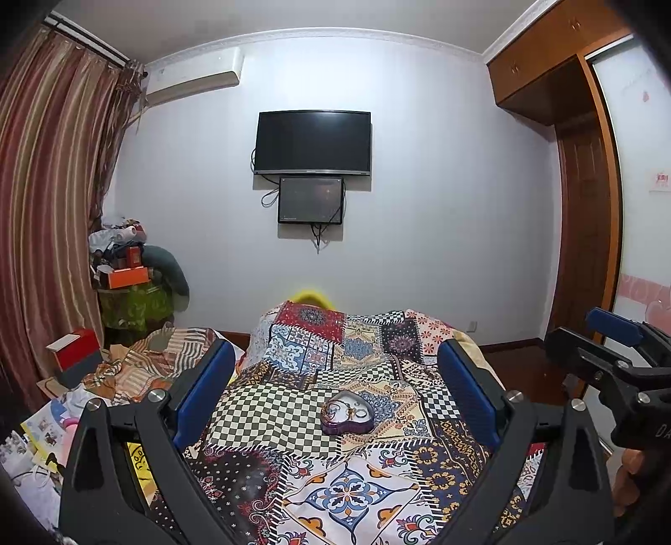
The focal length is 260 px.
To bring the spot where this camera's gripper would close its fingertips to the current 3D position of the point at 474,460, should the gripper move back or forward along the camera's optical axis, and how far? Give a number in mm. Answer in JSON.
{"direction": "forward", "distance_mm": 146}

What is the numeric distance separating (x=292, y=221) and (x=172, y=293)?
1.07 m

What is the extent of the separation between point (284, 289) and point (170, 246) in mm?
928

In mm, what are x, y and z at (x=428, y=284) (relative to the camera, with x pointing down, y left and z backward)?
(95, -641, -1701)

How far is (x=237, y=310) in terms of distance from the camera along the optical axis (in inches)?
67.13

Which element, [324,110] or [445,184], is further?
[445,184]

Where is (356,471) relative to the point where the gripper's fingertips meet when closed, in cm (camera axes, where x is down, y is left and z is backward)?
(25.5, -3.0, -15.6)

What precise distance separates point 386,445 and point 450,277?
5.086 ft

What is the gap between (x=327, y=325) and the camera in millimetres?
946

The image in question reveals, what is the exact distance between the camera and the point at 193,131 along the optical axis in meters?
1.48

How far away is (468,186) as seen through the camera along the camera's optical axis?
1.58m

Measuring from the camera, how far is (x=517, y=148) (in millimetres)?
1527

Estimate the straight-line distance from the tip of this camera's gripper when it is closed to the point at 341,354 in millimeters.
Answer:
719

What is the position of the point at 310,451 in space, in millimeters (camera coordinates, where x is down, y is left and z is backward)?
(313, 43, -364)

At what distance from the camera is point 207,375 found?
0.295 ft

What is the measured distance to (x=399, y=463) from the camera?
30.0 centimetres

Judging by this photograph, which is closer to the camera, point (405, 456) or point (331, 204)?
point (405, 456)

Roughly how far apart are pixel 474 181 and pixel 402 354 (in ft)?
4.64

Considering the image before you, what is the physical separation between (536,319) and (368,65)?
2.52m

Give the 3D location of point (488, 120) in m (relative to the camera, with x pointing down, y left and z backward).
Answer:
(-1.165, -1.185, -1.493)

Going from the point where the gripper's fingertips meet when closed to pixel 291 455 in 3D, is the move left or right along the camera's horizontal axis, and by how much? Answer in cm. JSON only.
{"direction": "left", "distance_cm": 7.3}

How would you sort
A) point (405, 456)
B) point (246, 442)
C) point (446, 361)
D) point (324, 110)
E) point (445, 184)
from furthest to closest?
point (445, 184), point (324, 110), point (246, 442), point (405, 456), point (446, 361)

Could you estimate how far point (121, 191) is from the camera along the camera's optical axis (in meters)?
1.52

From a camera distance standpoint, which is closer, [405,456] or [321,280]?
[405,456]

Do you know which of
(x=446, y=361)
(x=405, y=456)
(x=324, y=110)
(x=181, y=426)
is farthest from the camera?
(x=324, y=110)

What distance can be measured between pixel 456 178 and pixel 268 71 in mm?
1568

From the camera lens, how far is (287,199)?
59.76 inches
